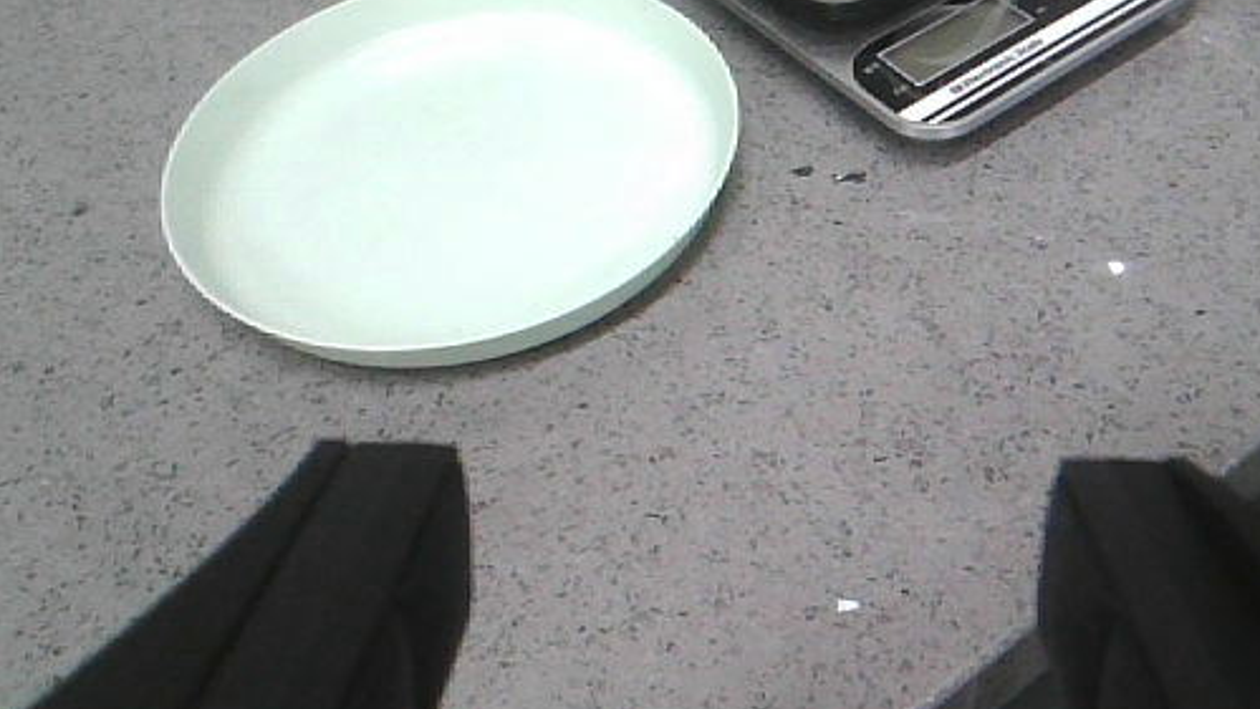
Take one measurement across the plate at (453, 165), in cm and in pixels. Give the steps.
True size: about 17.9 cm
Opposite edges: (166, 226), (735, 112)
Size in the image = sqrt((735 - 166)^2 + (226 - 112)^2) = 580 px
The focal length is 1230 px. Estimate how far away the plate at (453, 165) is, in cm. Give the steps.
Depth = focal length * true size / size in the image = 1230 * 17.9 / 580 = 38.0 cm
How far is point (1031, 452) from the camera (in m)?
0.331
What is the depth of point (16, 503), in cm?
33.8
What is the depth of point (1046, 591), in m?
0.108
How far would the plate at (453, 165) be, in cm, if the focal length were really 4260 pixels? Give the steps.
Depth = focal length * true size / size in the image = 4260 * 17.9 / 580 = 131.5 cm
